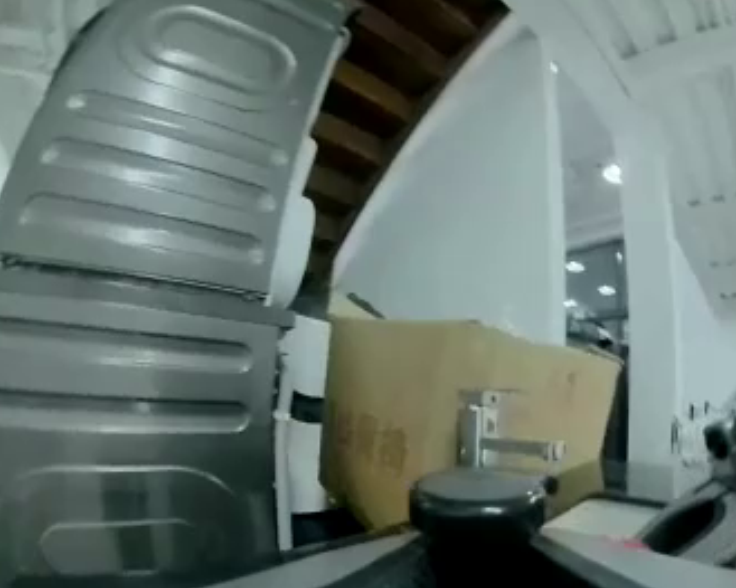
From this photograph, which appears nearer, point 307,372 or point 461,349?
point 461,349

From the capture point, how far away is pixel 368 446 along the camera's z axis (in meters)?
0.61

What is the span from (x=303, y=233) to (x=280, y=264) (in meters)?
0.09

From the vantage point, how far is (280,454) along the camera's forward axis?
0.55m

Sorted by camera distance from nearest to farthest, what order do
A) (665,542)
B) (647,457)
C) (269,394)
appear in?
1. (665,542)
2. (269,394)
3. (647,457)

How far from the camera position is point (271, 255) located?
2.033 ft

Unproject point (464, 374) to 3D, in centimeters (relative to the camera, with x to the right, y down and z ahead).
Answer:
(14.1, 11.9, 48.0)

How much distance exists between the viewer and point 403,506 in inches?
19.67

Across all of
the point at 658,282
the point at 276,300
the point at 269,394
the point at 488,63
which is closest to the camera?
the point at 269,394

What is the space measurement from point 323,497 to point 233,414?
2.293ft

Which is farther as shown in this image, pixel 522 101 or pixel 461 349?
pixel 522 101

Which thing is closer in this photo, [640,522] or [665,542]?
[665,542]

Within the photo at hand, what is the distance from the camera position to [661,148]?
1479 millimetres

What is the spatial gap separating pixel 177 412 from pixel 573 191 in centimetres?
362.5

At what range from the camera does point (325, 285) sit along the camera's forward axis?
102.29 inches

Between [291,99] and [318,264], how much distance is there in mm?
1834

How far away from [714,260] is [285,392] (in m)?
5.04

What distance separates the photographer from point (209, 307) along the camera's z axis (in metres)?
0.55

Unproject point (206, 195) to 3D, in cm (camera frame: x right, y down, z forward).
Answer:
(-27.0, -16.7, 57.9)

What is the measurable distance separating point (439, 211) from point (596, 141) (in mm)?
1802

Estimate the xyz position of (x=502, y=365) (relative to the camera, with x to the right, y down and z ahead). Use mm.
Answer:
(198, 104, 467)

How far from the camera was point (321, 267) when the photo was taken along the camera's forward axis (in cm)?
251.8

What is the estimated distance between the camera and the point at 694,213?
2373mm
